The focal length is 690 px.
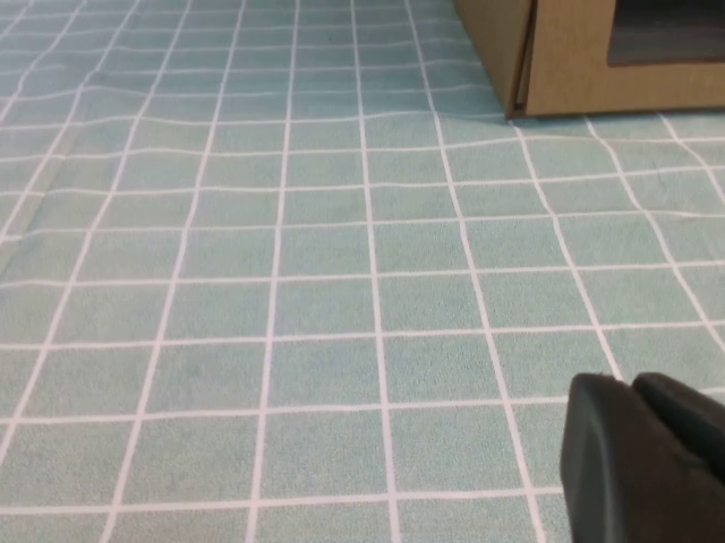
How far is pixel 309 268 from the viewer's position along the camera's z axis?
0.328 m

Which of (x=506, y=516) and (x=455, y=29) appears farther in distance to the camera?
(x=455, y=29)

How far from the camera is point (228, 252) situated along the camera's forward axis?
338 millimetres

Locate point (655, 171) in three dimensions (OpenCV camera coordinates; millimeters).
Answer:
(163, -59, 382)

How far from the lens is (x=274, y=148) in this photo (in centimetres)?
41.2

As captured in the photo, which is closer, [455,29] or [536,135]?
[536,135]

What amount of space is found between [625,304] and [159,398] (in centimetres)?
20.1

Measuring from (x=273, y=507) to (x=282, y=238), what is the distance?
149 millimetres

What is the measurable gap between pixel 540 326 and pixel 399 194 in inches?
4.60

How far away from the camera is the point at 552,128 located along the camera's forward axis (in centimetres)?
42.0

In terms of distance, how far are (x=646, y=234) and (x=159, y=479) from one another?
25.0 cm

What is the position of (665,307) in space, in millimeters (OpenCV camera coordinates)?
(134, 13, 303)

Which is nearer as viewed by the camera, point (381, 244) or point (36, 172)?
point (381, 244)

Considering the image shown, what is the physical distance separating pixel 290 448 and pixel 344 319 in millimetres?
69

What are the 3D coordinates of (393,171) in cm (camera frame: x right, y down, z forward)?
(2.0, -6.1, 39.0)

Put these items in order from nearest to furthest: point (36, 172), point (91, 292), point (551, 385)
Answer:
point (551, 385) → point (91, 292) → point (36, 172)

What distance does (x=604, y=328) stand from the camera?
29.4 cm

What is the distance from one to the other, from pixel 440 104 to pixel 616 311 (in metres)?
0.203

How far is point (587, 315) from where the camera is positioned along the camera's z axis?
30.0 cm

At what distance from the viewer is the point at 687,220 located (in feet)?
1.145

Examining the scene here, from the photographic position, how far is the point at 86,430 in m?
0.259

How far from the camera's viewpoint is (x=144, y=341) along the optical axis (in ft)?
0.964

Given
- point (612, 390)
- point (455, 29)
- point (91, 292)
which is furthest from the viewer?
point (455, 29)
